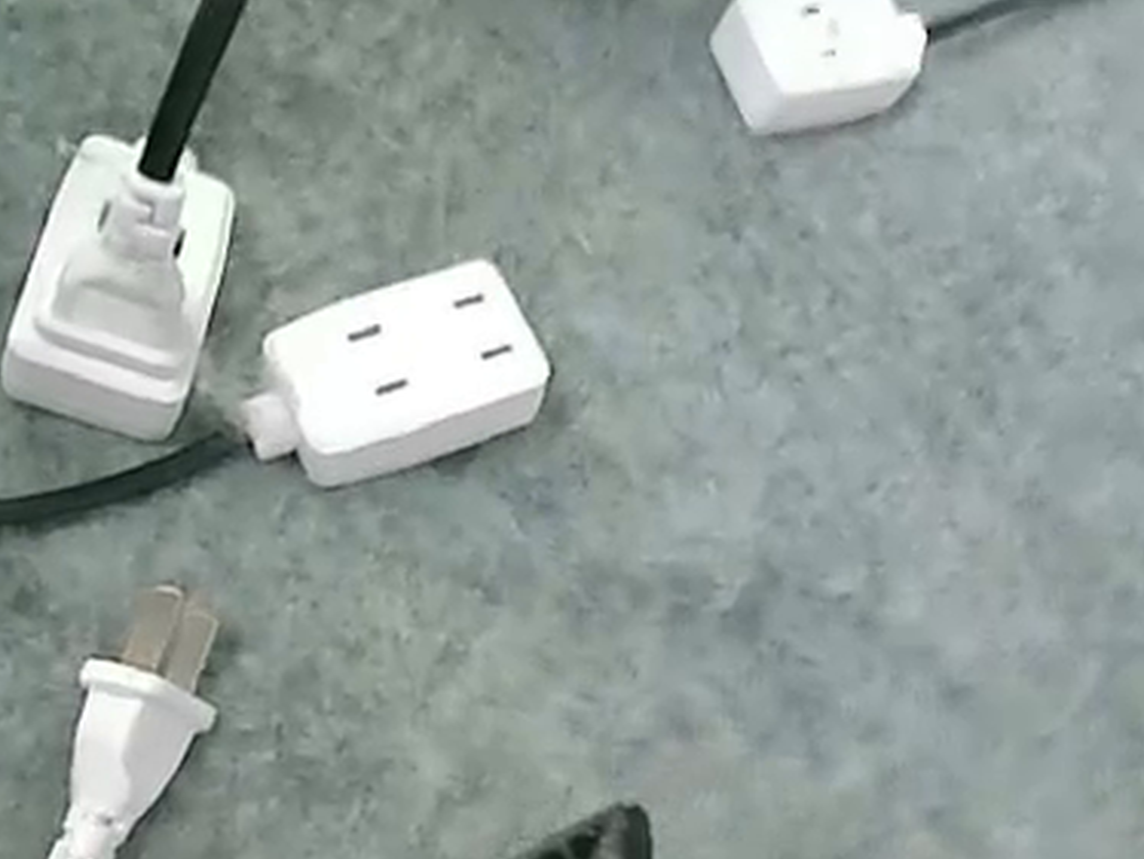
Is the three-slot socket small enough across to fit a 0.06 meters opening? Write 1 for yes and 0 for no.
1
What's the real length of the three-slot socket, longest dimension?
0.050 meters
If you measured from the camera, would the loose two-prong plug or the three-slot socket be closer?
the loose two-prong plug
